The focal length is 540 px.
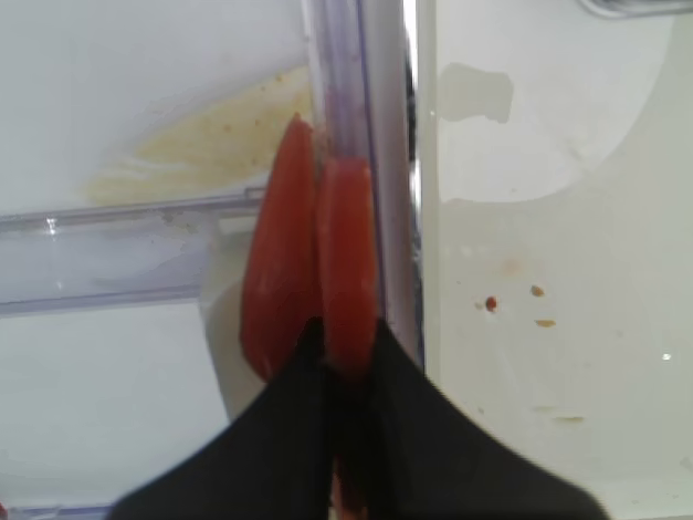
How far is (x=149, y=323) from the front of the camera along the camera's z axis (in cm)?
18.6

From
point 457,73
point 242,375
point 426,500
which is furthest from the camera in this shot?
point 457,73

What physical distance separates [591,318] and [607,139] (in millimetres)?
63

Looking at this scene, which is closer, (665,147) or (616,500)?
(665,147)

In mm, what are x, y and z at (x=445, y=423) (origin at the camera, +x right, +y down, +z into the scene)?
(14, 23, 77)

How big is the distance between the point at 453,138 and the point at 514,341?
0.256 feet

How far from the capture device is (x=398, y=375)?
3.58 inches

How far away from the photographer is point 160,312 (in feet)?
0.603

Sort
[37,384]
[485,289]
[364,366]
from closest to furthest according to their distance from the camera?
[364,366] < [485,289] < [37,384]

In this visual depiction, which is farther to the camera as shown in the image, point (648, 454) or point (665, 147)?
point (648, 454)

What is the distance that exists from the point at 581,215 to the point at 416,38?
0.074 metres

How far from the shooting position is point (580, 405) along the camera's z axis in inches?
8.09

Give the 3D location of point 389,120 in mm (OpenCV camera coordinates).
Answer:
(12, -39, 149)

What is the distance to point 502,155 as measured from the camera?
6.08 inches

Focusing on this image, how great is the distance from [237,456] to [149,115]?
0.363ft

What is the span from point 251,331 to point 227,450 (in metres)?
0.046

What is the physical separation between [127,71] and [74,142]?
0.089 feet

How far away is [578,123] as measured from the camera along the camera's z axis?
5.88 inches

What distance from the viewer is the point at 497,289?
17.9cm

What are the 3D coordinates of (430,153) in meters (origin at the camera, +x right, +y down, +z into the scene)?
(0.024, -0.031, 0.154)

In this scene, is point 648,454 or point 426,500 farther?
point 648,454

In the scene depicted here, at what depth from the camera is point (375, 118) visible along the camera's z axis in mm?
149

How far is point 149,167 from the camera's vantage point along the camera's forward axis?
0.157 meters
